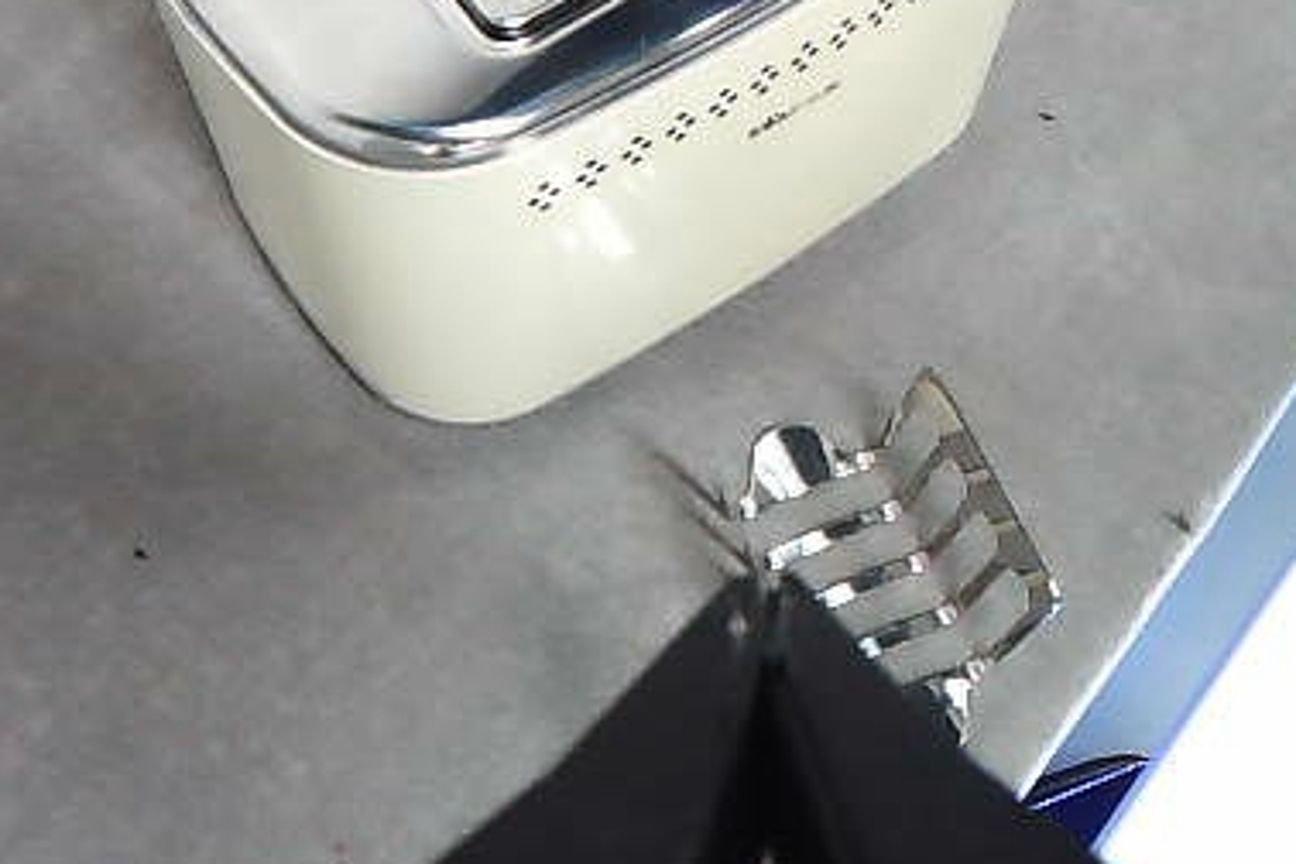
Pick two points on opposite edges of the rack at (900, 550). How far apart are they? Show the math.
True size ≈ 10.0 cm
Opposite edges: (802, 423), (983, 677)
Apparent size = √((983 - 802)² + (677 - 423)²) = 312 px
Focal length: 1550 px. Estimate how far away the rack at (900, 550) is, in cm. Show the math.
Distance from the camera = focal length × true size / apparent size = 1550 × 10.0 / 312 = 49.7 cm
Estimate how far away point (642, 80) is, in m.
0.362
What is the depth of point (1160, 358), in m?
0.543
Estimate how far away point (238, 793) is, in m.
0.451
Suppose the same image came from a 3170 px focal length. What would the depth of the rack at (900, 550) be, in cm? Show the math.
Distance from the camera = focal length × true size / apparent size = 3170 × 10.0 / 312 = 101.6 cm
